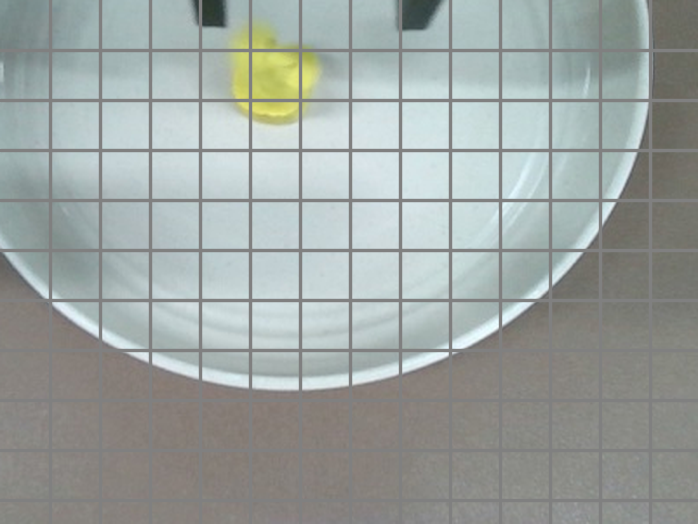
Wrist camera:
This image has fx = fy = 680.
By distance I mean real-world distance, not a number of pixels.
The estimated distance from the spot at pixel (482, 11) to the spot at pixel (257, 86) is 7.5 cm.
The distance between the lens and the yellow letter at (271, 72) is 19.9 cm.
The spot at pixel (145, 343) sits 16.8 cm from the camera.
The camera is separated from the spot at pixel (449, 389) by 19.8 cm.
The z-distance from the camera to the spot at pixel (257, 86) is 19.8 cm.
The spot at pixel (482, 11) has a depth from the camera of 21.2 cm.
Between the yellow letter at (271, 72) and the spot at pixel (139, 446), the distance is 11.6 cm.
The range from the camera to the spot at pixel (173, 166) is 19.7 cm.
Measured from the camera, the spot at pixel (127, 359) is 19.2 cm away.
